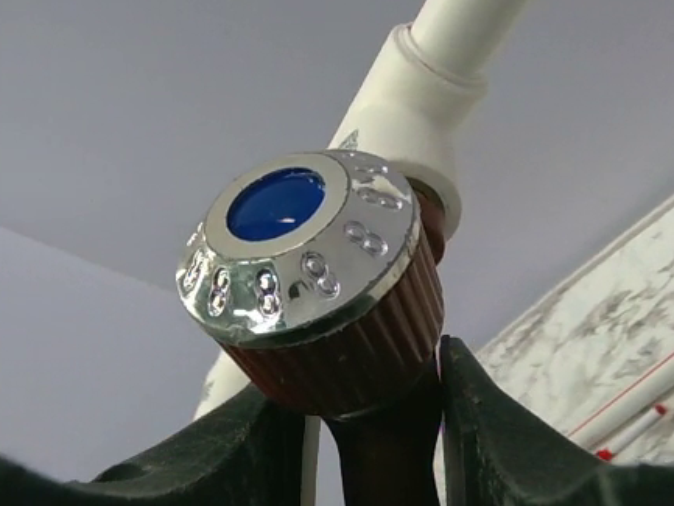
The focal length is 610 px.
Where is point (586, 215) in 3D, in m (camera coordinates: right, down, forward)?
(0.297, -0.045, 0.703)

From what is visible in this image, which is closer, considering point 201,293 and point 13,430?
point 201,293

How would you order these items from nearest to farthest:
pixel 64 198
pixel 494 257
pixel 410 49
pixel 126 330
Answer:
1. pixel 410 49
2. pixel 494 257
3. pixel 64 198
4. pixel 126 330

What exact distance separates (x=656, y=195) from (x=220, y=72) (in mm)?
491

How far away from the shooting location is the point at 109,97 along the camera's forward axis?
70.8cm

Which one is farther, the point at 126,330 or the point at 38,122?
the point at 126,330

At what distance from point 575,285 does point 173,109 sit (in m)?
0.53

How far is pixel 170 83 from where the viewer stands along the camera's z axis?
67.4 cm

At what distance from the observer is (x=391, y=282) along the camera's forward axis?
3.32 inches

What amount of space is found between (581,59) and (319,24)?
0.25 m

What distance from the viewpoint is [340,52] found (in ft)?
2.00

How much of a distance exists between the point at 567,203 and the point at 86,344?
2.241ft

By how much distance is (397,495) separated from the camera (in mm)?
109

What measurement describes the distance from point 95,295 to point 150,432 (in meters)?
0.22

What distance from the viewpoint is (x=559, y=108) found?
60.9 cm

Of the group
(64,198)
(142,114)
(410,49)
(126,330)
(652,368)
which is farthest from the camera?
(126,330)

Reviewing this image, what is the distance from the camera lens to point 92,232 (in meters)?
0.91

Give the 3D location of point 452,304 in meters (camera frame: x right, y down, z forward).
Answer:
(0.172, 0.076, 0.893)

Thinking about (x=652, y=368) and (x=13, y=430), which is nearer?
(x=652, y=368)

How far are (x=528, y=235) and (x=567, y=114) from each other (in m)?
0.18

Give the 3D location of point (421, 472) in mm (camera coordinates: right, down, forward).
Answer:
(15, 40, 109)

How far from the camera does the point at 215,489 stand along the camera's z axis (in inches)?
2.82

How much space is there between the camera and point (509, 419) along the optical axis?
90 millimetres
